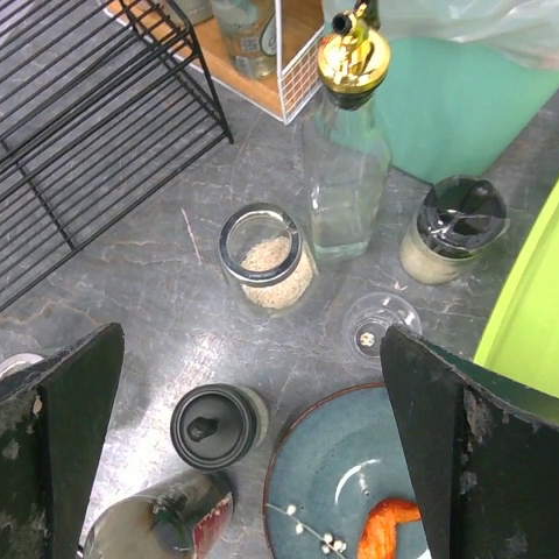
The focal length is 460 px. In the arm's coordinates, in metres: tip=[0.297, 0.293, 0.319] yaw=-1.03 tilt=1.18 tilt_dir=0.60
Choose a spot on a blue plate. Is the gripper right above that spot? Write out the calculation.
Blue plate: pixel (340, 460)
Spot straight below the gripper: (297, 390)
Error right in the picture ≈ 0.037 m
Error up in the picture ≈ -0.062 m
Picture right, in the arm's axes = (cos(yaw), sin(yaw)) = (cos(-1.03), sin(-1.03)) = (0.515, -0.857)
Picture up, in the arm's axes = (-sin(yaw), cos(yaw)) = (0.857, 0.515)
Move = error right × picture right + error up × picture up = 0.037 × (0.515, -0.857) + (-0.062) × (0.857, 0.515) = (-0.034, -0.064) m
Target = tip + move = (0.297, 0.293) + (-0.034, -0.064) = (0.263, 0.229) m
Distance to move = √((-0.034)² + (-0.064)²) = 0.072 m
Lined up (within 0.02 m)? 0.072 ≥ 0.02, so no
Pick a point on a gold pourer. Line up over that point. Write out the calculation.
Gold pourer: pixel (355, 52)
Spot straight below the gripper: (297, 390)
Error right in the picture ≈ 0.045 m
Error up in the picture ≈ 0.136 m
Picture right, in the arm's axes = (cos(yaw), sin(yaw)) = (cos(-1.03), sin(-1.03)) = (0.515, -0.857)
Picture up, in the arm's axes = (-sin(yaw), cos(yaw)) = (0.857, 0.515)
Move = error right × picture right + error up × picture up = 0.045 × (0.515, -0.857) + 0.136 × (0.857, 0.515) = (0.140, 0.031) m
Target = tip + move = (0.297, 0.293) + (0.140, 0.031) = (0.437, 0.324) m
Distance to move = √(0.140² + 0.031²) = 0.143 m
Lined up before the move (within 0.02 m)? 0.143 ≥ 0.02, so no
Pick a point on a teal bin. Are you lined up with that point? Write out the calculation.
Teal bin: pixel (453, 101)
Spot straight below the gripper: (297, 390)
Error right in the picture ≈ 0.129 m
Error up in the picture ≈ 0.195 m
Picture right, in the arm's axes = (cos(yaw), sin(yaw)) = (cos(-1.03), sin(-1.03)) = (0.515, -0.857)
Picture up, in the arm's axes = (-sin(yaw), cos(yaw)) = (0.857, 0.515)
Move = error right × picture right + error up × picture up = 0.129 × (0.515, -0.857) + 0.195 × (0.857, 0.515) = (0.234, -0.010) m
Target = tip + move = (0.297, 0.293) + (0.234, -0.010) = (0.531, 0.283) m
Distance to move = √(0.234² + (-0.010)²) = 0.234 m
Lined up (within 0.02 m)? 0.234 ≥ 0.02, so no
